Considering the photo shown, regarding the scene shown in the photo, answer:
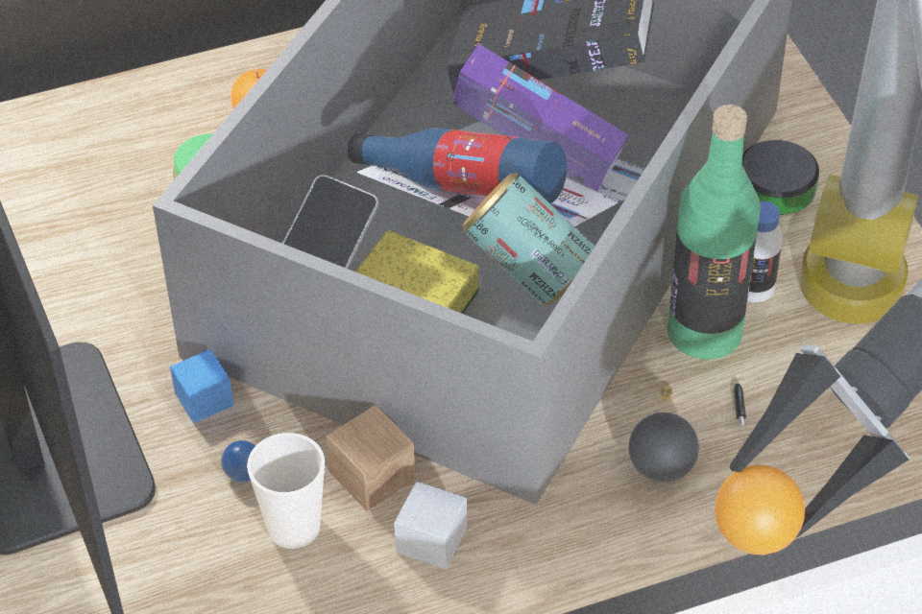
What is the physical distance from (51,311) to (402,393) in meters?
0.418

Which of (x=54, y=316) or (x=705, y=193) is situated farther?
(x=54, y=316)

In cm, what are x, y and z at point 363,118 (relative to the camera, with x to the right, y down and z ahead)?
(-10.6, -20.5, 232.0)

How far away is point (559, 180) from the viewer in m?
2.045

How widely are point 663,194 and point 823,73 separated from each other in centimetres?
164.7

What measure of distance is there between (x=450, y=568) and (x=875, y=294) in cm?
52.3

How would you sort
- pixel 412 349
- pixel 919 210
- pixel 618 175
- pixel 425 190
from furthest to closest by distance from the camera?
pixel 919 210 → pixel 618 175 → pixel 425 190 → pixel 412 349

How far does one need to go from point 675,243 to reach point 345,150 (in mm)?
427

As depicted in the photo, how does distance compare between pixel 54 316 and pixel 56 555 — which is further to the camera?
pixel 54 316

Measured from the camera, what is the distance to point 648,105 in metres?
2.366

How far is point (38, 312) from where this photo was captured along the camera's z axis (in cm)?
154.2

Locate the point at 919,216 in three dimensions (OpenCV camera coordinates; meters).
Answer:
(0.728, -0.144, 3.386)

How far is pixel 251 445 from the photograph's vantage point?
2022 millimetres

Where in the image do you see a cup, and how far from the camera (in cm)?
(288,487), 199.7 cm

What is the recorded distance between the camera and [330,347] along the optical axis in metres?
1.997

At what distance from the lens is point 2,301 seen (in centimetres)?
188.0

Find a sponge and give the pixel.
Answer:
(423,271)

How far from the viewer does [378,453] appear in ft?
6.516

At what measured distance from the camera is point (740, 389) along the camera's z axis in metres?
2.093
